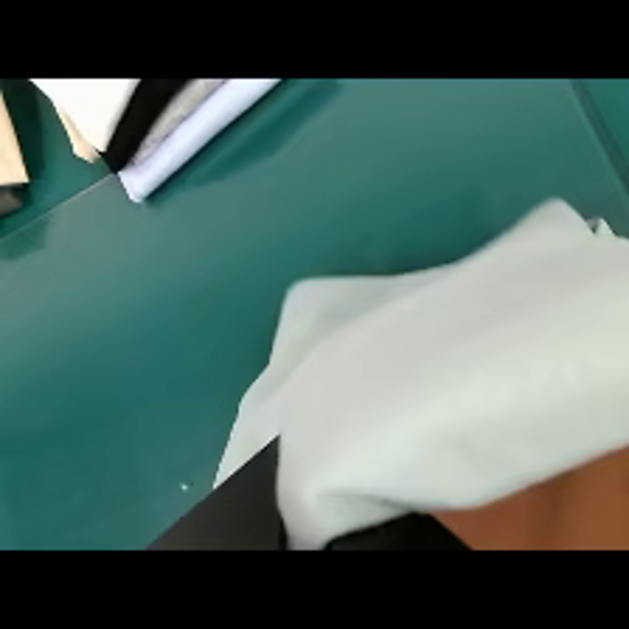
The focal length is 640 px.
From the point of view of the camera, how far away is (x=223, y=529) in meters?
0.112
